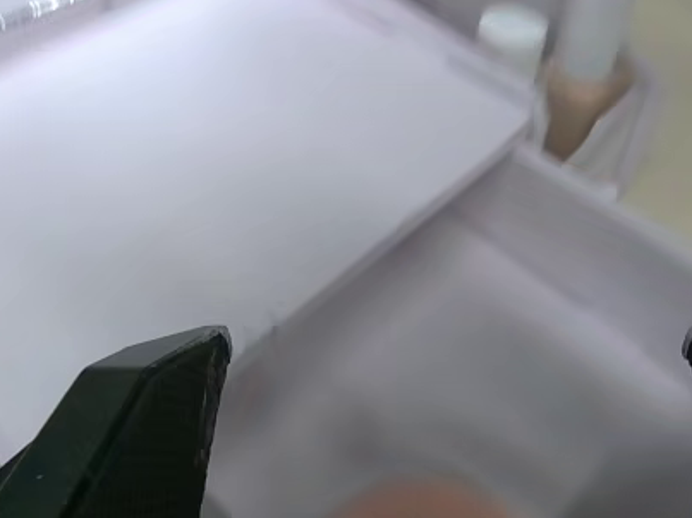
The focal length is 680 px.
How far off is the spot at pixel (23, 12) from whoever took this picture? (Unit: cm) Round it. Leave out the unit.
21
What's the 3D distance the spot at pixel (229, 158) to the spot at pixel (332, 108)? (Unit: cm) Round it. Leave out the unit.
3
Answer this for the image: the spot at pixel (649, 90) closer to the camera than the spot at pixel (332, 108)? Return a boolean.
false
How far does the spot at pixel (229, 158) lie from the point of view of this shot? (Unit: cm) Round it. Leave out the unit.
18
Tell me how far into the scene the spot at pixel (689, 349) sits, measured from the camera. (Unit: cm) Round it. Leave out the unit.
10
Distance of the spot at pixel (129, 76) from the lens? (Unit: cm) Round it. Leave out the unit.
21
From this vantage point, how far off is the spot at pixel (581, 28)? (Unit: cm) Round it. Leave out the unit.
26
